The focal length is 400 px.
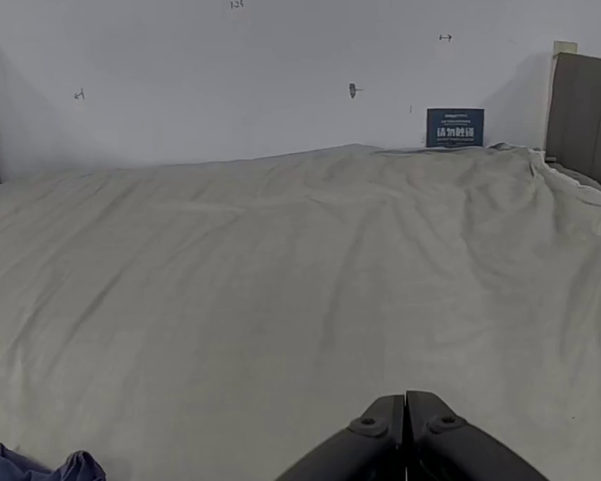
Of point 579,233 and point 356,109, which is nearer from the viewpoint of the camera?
point 579,233

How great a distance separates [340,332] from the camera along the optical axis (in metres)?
0.484

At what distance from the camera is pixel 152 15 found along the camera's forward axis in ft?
3.644

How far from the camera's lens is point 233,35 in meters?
1.105

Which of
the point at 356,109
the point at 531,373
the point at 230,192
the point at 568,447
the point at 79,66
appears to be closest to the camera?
the point at 568,447

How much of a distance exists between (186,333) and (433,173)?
64.9 centimetres

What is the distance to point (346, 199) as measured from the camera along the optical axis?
813mm

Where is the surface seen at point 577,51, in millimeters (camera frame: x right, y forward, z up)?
(806, 911, 585)

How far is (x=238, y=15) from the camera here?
1073mm

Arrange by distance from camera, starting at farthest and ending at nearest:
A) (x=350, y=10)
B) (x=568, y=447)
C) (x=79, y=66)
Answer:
(x=79, y=66) → (x=350, y=10) → (x=568, y=447)

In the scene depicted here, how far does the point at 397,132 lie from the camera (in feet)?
3.798

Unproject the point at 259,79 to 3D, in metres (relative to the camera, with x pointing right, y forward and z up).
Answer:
(-0.142, 1.157, 0.479)

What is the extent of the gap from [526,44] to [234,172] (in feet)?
3.032

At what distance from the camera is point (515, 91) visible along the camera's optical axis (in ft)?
3.343

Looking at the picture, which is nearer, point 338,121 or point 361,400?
point 361,400

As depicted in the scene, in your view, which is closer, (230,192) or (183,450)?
(183,450)

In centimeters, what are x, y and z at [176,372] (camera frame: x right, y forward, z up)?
(-15.7, 46.6, -15.7)

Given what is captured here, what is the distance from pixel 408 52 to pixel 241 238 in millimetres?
739

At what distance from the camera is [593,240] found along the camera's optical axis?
52.3 centimetres

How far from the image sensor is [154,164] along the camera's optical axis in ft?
4.434

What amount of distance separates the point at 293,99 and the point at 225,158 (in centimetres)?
29.8

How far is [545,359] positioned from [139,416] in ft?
1.514

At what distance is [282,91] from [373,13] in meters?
0.353
